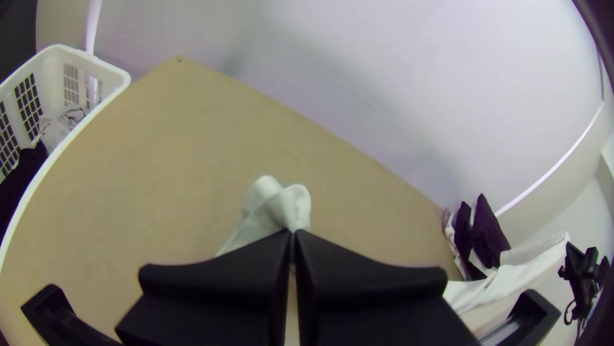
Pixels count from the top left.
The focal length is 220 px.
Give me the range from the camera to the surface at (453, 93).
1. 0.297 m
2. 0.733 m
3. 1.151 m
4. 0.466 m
4.
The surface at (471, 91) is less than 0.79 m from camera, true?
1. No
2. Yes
2.
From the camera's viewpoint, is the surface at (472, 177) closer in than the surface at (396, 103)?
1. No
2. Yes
1.
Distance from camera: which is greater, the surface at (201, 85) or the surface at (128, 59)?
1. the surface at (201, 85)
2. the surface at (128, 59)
2.
